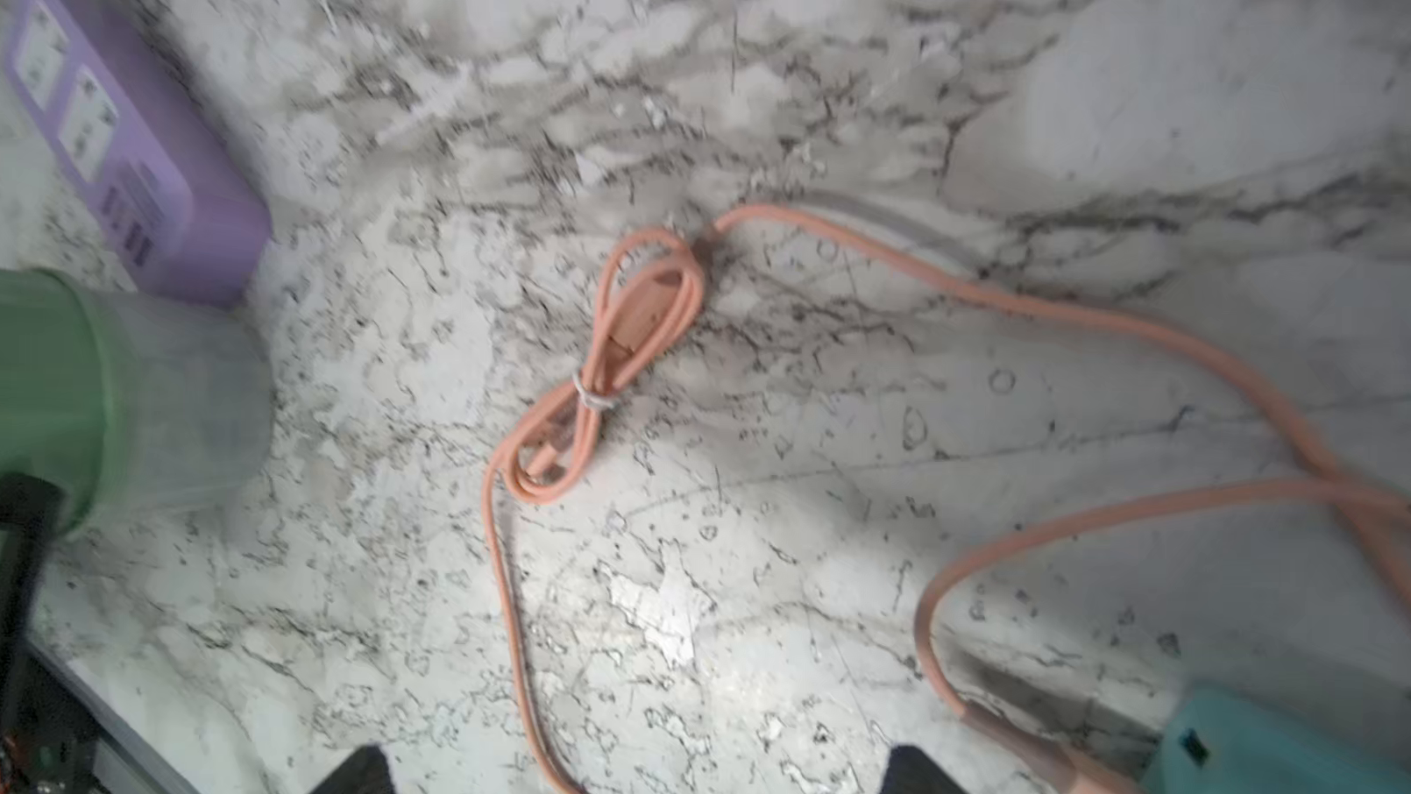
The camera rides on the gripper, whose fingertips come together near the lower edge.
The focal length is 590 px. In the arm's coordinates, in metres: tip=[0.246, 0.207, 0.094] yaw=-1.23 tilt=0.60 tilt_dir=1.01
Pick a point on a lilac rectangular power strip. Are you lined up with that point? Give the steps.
Lilac rectangular power strip: at (185, 221)
Spot straight below the gripper: (757, 636)
Error right in the picture ≈ -0.213 m
Error up in the picture ≈ 0.132 m
Picture right, in the arm's axes = (cos(yaw), sin(yaw)) = (cos(-1.23), sin(-1.23)) = (0.334, -0.942)
Picture up, in the arm's axes = (-sin(yaw), cos(yaw)) = (0.942, 0.334)
Move = error right × picture right + error up × picture up = -0.213 × (0.334, -0.942) + 0.132 × (0.942, 0.334) = (0.053, 0.245) m
New position = tip + move = (0.246, 0.207) + (0.053, 0.245) = (0.299, 0.452) m
Distance to move = √(0.053² + 0.245²) = 0.251 m
Lined up (within 0.02 m)? 0.251 ≥ 0.02, so no
